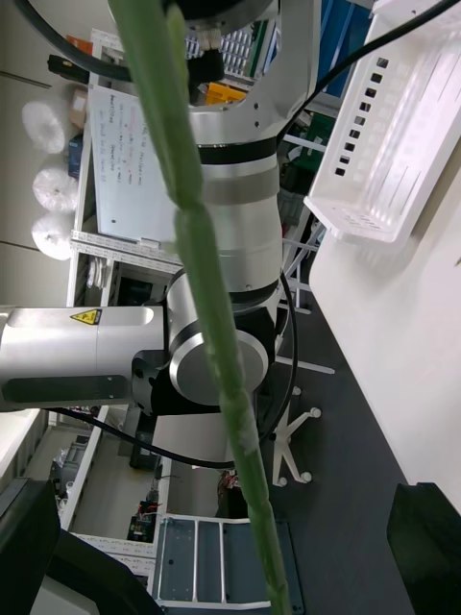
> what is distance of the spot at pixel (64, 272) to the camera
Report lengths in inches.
140.9
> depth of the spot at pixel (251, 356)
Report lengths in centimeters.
28.8
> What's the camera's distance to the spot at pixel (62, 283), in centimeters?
363.4
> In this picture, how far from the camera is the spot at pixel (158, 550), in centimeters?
221.2
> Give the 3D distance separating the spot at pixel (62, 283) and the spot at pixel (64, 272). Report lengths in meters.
0.127
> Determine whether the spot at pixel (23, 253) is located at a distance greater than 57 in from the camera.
yes
